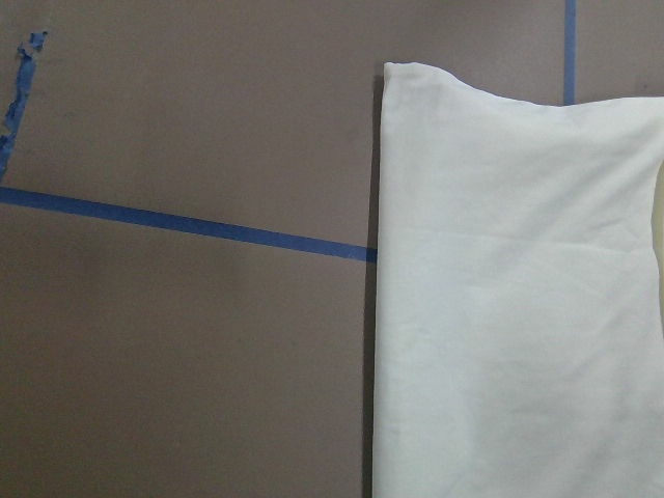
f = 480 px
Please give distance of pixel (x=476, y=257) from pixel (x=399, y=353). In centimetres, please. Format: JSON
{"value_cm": 9.0}
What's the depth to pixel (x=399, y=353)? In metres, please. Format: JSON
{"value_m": 0.327}
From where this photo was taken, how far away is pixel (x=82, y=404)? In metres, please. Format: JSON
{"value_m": 0.286}
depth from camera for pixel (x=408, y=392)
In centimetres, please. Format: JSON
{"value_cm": 32.3}
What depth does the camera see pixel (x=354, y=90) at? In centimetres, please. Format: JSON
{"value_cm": 35.7}
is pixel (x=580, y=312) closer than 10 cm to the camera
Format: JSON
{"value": false}
